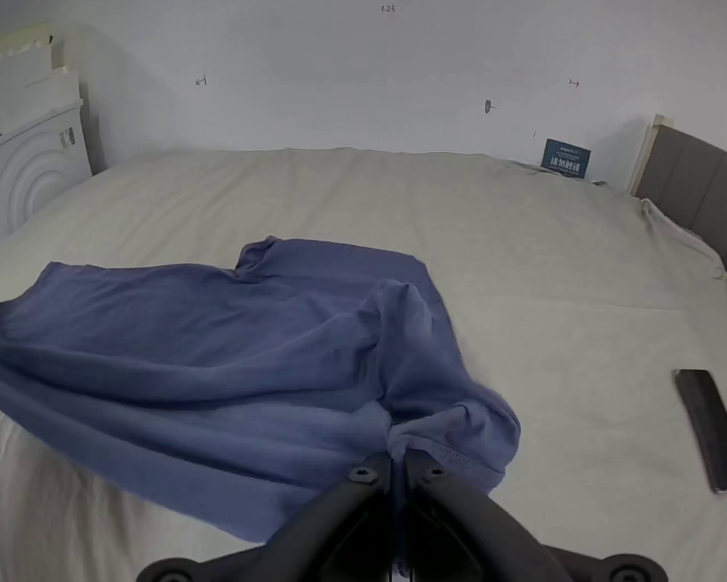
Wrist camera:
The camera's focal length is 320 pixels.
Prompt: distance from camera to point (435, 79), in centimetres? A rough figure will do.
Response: 83 cm

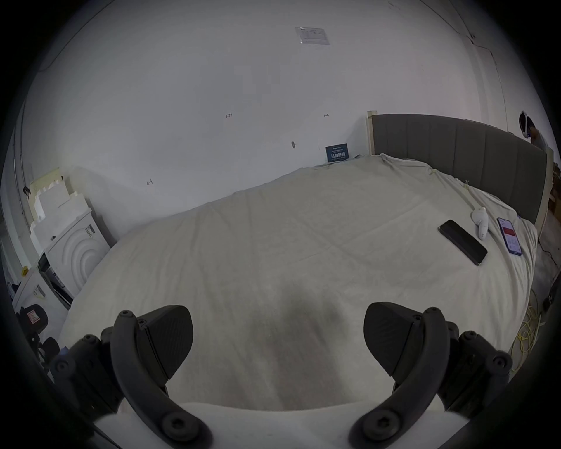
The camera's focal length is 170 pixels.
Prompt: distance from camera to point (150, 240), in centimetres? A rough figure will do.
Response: 67 cm

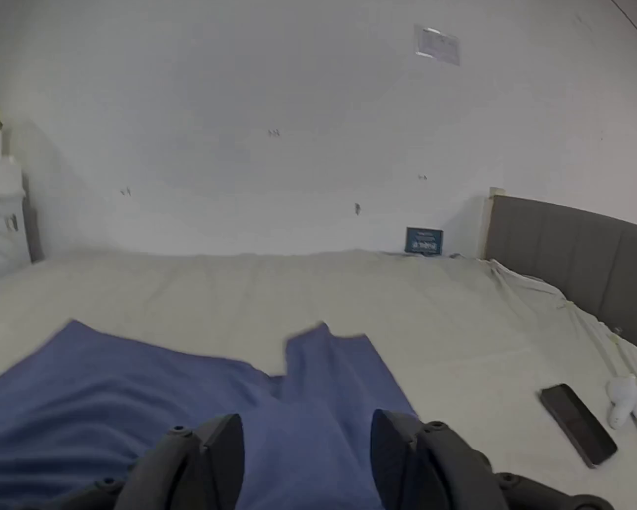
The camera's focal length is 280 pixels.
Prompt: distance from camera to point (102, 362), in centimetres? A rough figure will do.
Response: 33 cm

